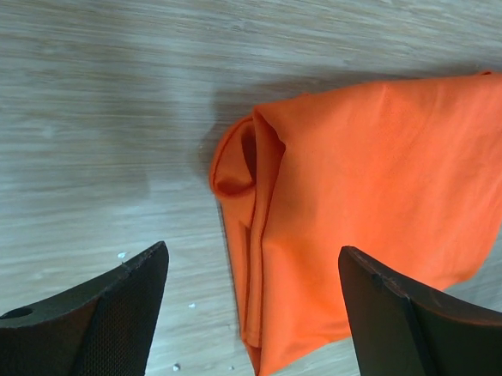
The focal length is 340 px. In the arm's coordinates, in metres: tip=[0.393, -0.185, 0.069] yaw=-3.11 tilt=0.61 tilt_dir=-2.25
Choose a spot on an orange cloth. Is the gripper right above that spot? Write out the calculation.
Orange cloth: at (398, 171)
Where the gripper would land: (223, 211)
Error right in the image ≈ 0.106 m
Error up in the image ≈ 0.014 m
Image right, in the arm's axes = (cos(yaw), sin(yaw)) = (cos(-3.11), sin(-3.11)) = (-1.000, -0.032)
Image up, in the arm's axes = (-sin(yaw), cos(yaw)) = (0.032, -1.000)
Move = error right · image right + error up · image up = 0.106 · (-1.000, -0.032) + 0.014 · (0.032, -1.000) = (-0.106, -0.017) m
Target = tip + move = (0.393, -0.185) + (-0.106, -0.017) = (0.287, -0.202) m
Length of the move = √((-0.106)² + (-0.017)²) = 0.107 m
Lined up (within 0.02 m)? 0.107 ≥ 0.02, so no
